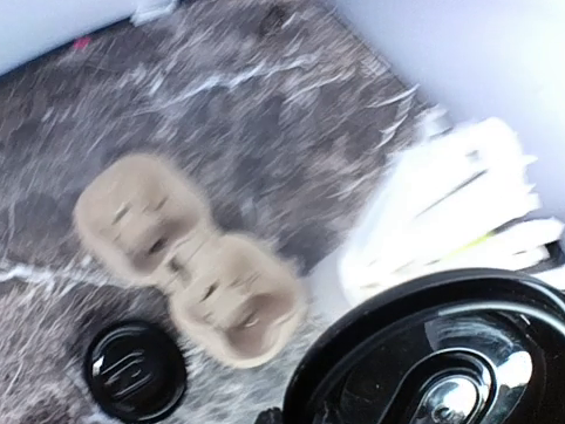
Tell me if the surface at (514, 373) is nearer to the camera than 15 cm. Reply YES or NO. YES
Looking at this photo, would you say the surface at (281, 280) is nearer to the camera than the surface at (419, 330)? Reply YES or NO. NO
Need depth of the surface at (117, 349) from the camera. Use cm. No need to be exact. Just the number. 30
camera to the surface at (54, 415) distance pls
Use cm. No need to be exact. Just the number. 27
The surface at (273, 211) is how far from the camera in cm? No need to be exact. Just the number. 43
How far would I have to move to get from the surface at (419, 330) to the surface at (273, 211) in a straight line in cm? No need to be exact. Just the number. 34
